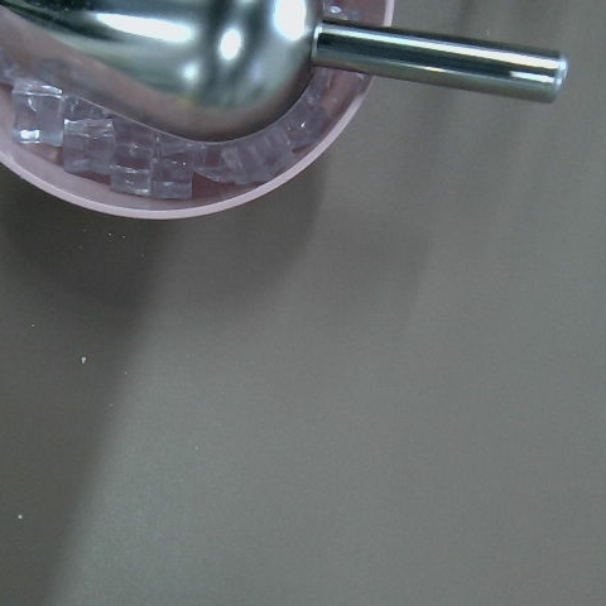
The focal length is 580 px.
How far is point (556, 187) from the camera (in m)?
0.34
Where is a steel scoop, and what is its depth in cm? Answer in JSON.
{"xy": [202, 70], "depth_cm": 23.2}
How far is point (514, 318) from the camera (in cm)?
34.2
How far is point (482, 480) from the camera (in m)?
0.34
